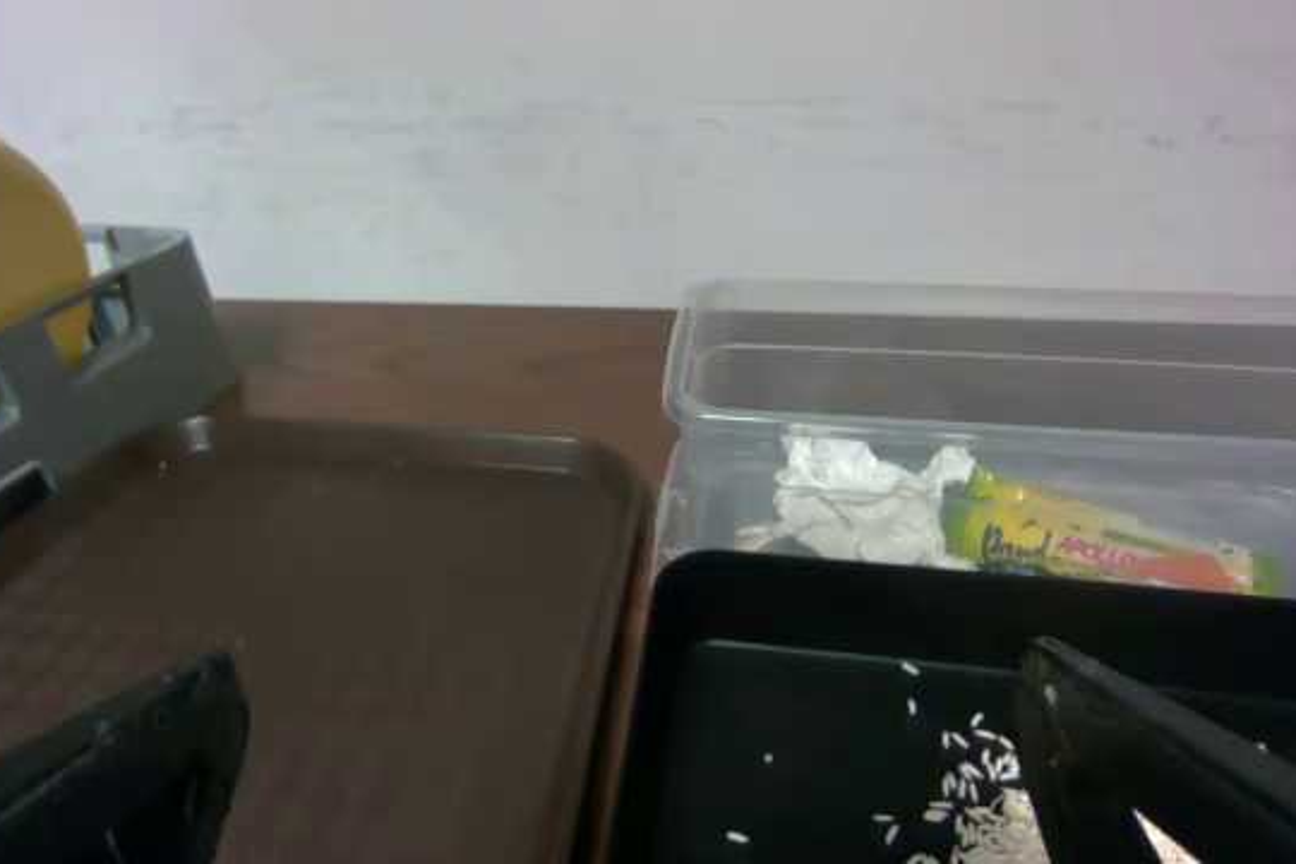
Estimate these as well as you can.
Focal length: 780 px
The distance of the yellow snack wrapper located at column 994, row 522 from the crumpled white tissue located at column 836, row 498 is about 6.6 cm.
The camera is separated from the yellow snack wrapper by 32.8 cm.
